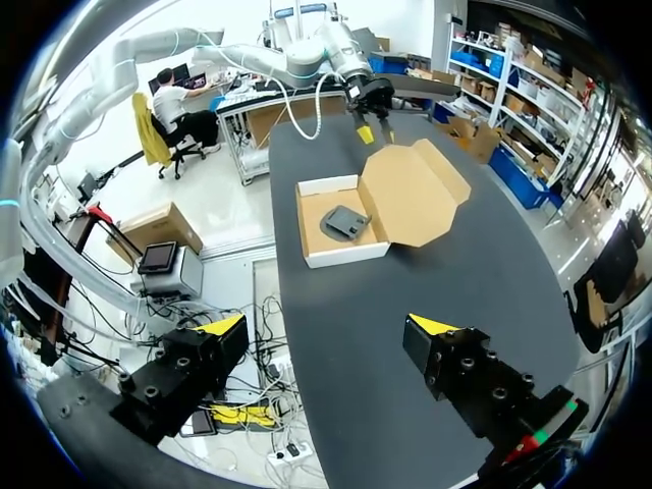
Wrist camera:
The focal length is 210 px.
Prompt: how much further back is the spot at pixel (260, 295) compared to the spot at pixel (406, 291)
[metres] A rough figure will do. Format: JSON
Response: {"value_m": 0.76}

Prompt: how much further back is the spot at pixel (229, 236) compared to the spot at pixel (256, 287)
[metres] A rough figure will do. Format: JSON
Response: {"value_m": 0.24}

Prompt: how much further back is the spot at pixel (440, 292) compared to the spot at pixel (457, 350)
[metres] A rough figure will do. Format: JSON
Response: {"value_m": 0.29}

